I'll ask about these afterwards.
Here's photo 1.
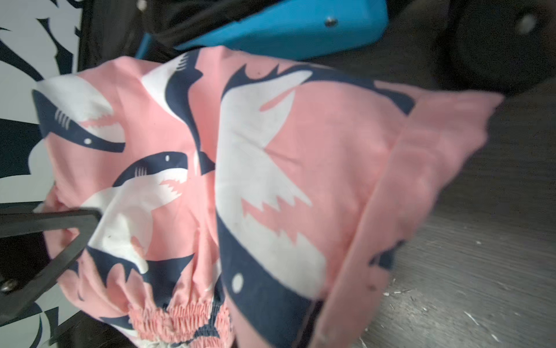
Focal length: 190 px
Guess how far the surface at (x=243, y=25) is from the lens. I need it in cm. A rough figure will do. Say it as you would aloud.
fifteen centimetres
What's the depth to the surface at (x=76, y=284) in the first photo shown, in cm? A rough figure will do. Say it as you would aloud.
fifteen centimetres
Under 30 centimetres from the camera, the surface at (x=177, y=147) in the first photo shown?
yes
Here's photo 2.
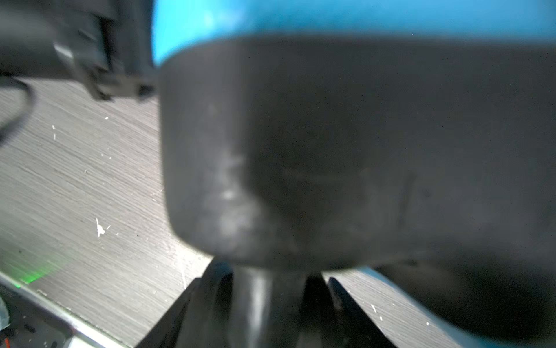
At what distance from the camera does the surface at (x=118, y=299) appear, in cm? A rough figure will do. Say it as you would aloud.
twenty-four centimetres
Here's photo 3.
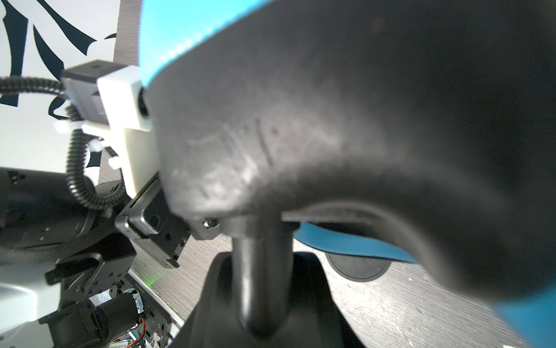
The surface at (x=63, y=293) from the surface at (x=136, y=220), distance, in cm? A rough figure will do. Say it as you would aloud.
thirteen centimetres
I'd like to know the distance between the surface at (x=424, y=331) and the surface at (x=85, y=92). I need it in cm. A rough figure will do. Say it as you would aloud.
thirty-two centimetres
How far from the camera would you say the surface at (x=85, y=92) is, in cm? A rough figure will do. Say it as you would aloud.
eleven centimetres
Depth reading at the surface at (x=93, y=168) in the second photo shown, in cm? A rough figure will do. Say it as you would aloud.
twenty-four centimetres
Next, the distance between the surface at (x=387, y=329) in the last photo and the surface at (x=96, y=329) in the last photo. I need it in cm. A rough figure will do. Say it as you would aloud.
forty-one centimetres
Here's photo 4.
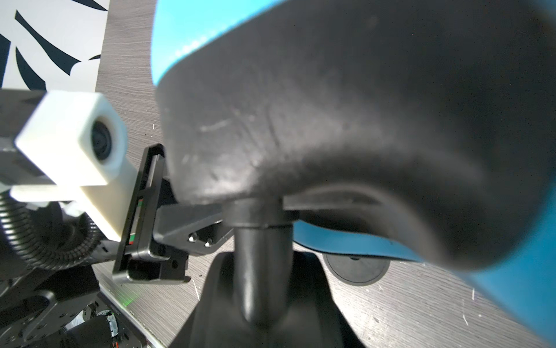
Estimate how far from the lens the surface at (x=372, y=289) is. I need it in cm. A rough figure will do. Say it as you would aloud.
twenty centimetres
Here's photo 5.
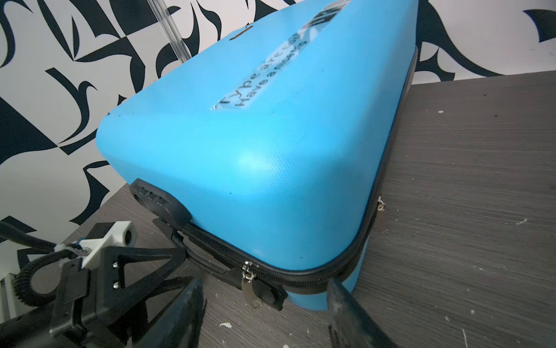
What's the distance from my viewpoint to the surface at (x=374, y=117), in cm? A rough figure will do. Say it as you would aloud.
twelve centimetres
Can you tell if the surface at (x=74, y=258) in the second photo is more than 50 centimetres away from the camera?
no
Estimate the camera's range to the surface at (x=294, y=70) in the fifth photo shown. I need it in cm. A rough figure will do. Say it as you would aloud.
twelve centimetres
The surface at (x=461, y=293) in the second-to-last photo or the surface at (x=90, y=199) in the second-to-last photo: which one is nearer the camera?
the surface at (x=90, y=199) in the second-to-last photo
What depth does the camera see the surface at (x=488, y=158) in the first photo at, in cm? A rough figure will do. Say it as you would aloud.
thirteen centimetres
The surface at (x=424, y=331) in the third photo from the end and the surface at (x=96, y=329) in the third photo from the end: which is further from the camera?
the surface at (x=96, y=329) in the third photo from the end
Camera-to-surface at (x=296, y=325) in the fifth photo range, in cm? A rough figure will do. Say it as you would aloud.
twenty centimetres
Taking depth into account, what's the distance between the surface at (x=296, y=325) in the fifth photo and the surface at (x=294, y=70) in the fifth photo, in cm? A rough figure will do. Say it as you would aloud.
twenty-three centimetres
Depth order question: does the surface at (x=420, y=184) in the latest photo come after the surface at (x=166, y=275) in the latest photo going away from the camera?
yes
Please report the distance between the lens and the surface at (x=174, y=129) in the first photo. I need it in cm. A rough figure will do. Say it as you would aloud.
fifteen centimetres
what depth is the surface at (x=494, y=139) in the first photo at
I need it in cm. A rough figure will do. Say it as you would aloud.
thirteen centimetres
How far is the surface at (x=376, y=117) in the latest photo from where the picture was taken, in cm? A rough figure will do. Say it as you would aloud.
thirteen centimetres
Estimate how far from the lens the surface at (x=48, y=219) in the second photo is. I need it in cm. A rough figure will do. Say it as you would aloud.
twenty-five centimetres
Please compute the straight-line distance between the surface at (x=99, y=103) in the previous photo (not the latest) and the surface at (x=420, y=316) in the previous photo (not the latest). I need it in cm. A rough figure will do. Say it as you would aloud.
twenty-nine centimetres
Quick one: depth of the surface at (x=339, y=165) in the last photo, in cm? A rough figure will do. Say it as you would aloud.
nine centimetres
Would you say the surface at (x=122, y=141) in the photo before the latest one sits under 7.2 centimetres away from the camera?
no
